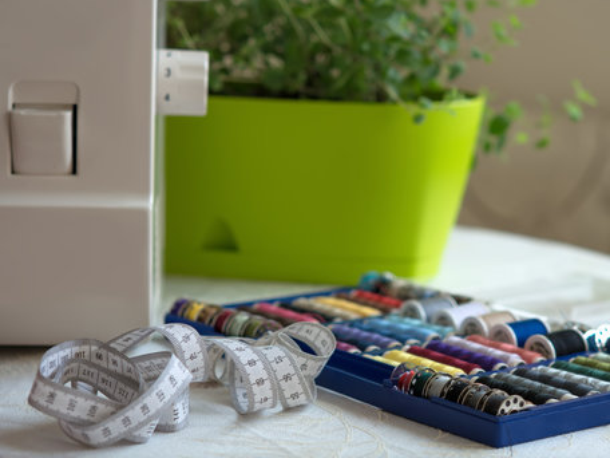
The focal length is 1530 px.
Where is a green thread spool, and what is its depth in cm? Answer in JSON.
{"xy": [597, 374], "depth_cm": 90.7}
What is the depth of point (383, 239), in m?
1.233
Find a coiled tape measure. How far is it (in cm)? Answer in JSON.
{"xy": [167, 379], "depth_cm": 84.2}
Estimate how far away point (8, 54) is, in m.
0.947
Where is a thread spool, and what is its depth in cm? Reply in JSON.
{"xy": [534, 386], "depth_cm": 86.7}
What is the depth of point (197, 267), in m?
1.252
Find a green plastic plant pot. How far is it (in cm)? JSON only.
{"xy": [315, 188], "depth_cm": 121.6}
